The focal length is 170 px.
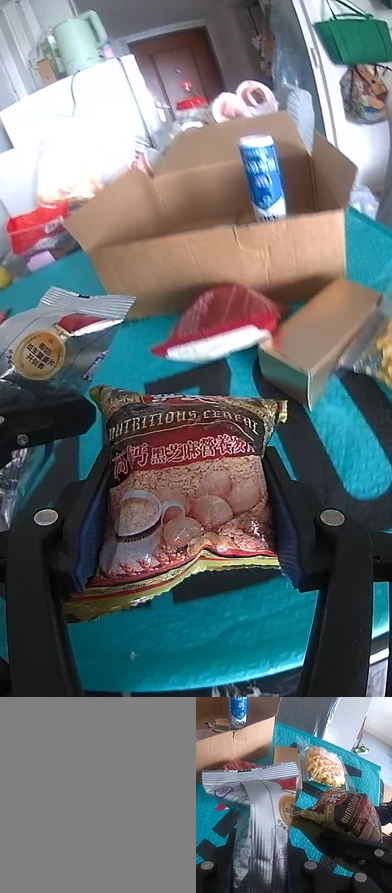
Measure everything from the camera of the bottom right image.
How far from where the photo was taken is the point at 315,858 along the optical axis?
22.3 cm

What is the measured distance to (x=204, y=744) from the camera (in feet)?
0.656

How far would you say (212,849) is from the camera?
7.55 inches

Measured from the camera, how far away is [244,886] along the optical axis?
0.074 m

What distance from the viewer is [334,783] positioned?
0.296 m

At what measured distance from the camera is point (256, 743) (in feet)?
0.924

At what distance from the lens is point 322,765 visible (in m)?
0.291

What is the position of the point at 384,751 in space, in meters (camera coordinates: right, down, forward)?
(1.369, -0.605, 2.186)

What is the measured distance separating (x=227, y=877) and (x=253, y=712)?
0.330m

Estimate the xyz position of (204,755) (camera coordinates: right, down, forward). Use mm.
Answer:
(-128, -58, 217)

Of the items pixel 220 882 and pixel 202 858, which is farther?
pixel 202 858

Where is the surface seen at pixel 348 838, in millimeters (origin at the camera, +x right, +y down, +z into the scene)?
(42, 32, 119)

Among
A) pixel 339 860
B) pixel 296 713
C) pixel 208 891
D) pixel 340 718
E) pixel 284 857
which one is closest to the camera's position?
pixel 208 891

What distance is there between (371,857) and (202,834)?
0.669ft

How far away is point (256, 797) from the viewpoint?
3.53 inches

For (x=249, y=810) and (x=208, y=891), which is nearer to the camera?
(x=208, y=891)

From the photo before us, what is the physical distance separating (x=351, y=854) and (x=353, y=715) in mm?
1683

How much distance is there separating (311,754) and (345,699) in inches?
56.92

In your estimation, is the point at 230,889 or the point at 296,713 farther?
the point at 296,713

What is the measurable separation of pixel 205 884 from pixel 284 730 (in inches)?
16.14

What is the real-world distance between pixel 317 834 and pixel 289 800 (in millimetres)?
50

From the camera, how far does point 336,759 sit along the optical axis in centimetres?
32.4

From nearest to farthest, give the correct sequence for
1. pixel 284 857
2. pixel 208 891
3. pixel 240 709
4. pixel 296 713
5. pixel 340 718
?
1. pixel 208 891
2. pixel 284 857
3. pixel 240 709
4. pixel 296 713
5. pixel 340 718
